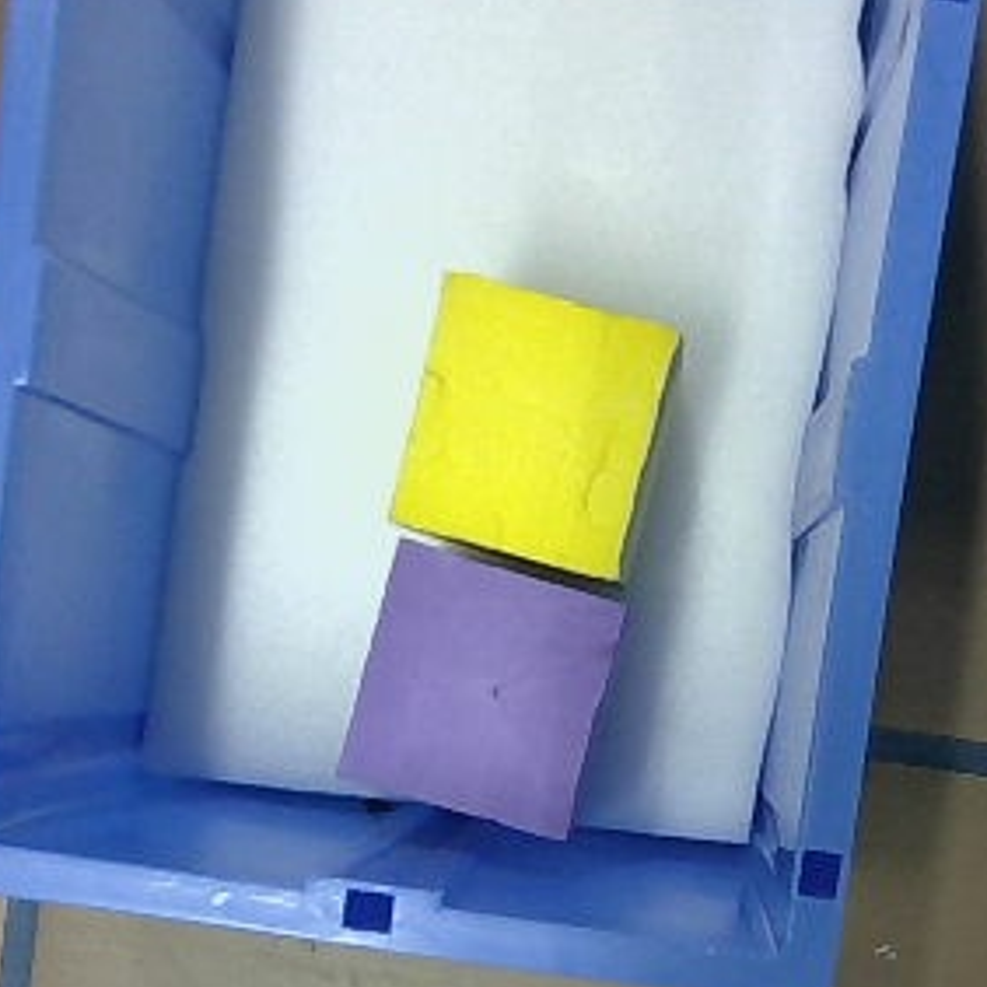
Q1. Work out how far the yellow block at 537,404 is from the blue bin at 40,796. A rough figure will do.
A1. Estimated: 15 cm.

Q2. Tell me how wide the purple block at 491,656 is. A rough figure will do.
A2. It's about 6 cm across.

Q3. Does the yellow block at 537,404 fit in 4 cm of space side to side?
A3. no

